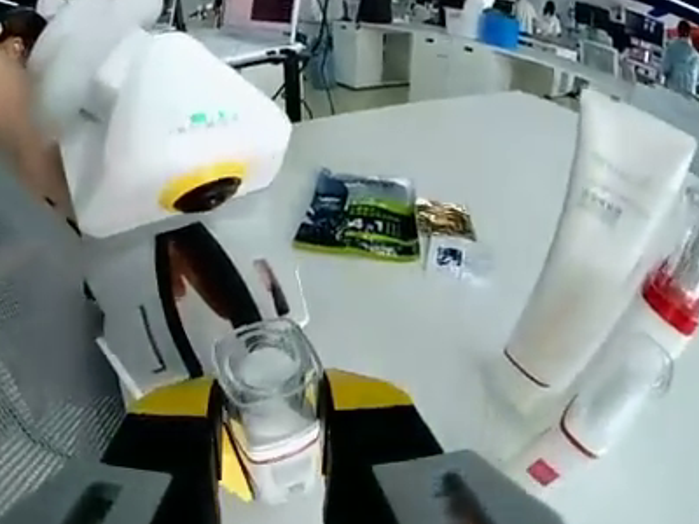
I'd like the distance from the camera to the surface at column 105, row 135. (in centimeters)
Roughly 7.6 centimeters.

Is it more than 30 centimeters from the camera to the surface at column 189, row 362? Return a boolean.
False

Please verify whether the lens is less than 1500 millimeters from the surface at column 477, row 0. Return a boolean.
False

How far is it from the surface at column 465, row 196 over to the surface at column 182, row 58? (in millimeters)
Roughly 394 millimeters.

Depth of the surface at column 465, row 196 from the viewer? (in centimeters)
Roughly 42.8 centimeters.

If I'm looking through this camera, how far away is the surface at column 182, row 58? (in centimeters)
Roughly 8.3 centimeters.

